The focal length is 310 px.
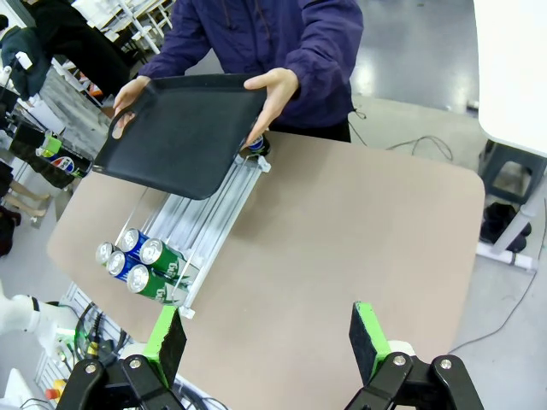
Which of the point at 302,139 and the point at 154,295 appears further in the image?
the point at 302,139

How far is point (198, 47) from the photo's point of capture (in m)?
0.749

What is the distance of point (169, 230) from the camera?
718mm

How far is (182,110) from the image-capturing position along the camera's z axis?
63.2 centimetres

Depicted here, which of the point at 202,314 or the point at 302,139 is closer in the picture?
the point at 202,314

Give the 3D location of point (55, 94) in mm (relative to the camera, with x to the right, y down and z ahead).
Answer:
(-1548, -839, 1718)

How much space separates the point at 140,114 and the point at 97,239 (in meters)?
0.390

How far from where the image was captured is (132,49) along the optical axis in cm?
259.8

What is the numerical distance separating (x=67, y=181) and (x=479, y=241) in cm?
319.6

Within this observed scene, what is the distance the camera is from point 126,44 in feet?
8.646

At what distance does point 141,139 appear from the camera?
64.5cm

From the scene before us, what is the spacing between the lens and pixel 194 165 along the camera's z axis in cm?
53.3

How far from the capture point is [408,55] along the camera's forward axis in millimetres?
1977

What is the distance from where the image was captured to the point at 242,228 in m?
0.657

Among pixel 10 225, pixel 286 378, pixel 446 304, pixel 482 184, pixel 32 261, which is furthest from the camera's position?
pixel 10 225

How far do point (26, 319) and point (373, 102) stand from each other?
6.881 feet

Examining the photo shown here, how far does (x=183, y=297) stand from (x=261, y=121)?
1.233ft

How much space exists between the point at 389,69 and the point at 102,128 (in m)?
2.190

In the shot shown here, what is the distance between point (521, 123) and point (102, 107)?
3545 millimetres

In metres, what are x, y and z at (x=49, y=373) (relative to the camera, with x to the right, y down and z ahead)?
(-0.824, 0.594, 0.821)

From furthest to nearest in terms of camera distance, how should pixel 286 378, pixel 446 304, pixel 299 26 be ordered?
pixel 299 26 → pixel 286 378 → pixel 446 304

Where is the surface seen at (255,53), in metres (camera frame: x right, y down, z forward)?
(-0.043, -0.378, 0.674)
